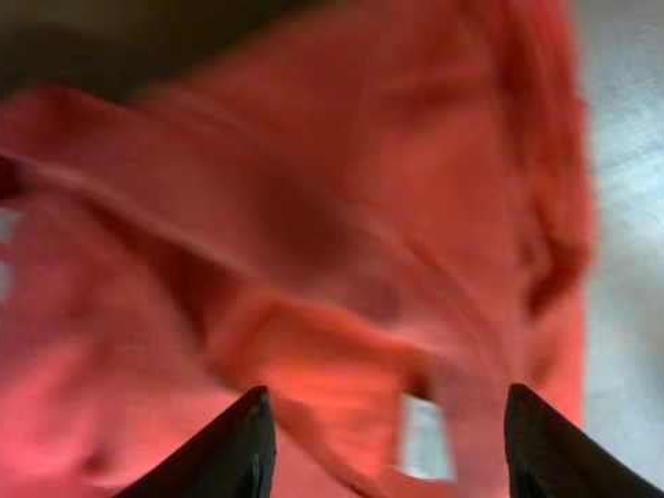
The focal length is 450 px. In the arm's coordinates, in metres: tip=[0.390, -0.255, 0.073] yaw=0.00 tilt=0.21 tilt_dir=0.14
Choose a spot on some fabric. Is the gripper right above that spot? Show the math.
Fabric: at (303, 228)
Going straight down, the gripper lands at: (345, 251)
Gap right in the picture ≈ -0.014 m
Gap up in the picture ≈ 0.027 m
Picture right, in the arm's axes = (cos(yaw), sin(yaw)) = (cos(0.00), sin(0.00)) = (1.000, 0.000)
Picture up, in the arm's axes = (-sin(yaw), cos(yaw)) = (0.000, 1.000)
Move = gap right * picture right + gap up * picture up = -0.014 * (1.000, 0.000) + 0.027 * (0.000, 1.000) = (-0.014, 0.027) m
Goal = tip + move = (0.390, -0.255) + (-0.014, 0.027) = (0.376, -0.228) m
Length of the move = sqrt((-0.014)^2 + 0.027^2) = 0.030 m
Lined up (within 0.02 m)? 0.030 >= 0.02, so no
